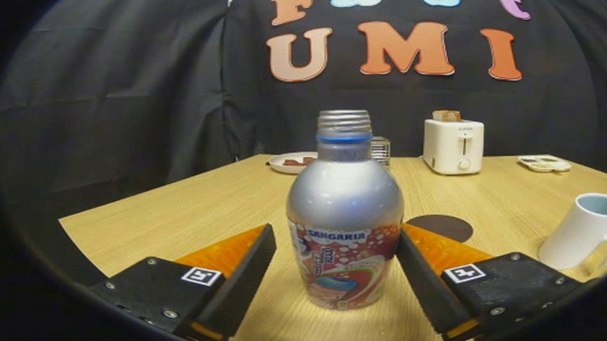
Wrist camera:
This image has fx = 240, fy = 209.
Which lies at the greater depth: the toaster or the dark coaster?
The toaster
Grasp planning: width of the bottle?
Approx. 2.5 inches
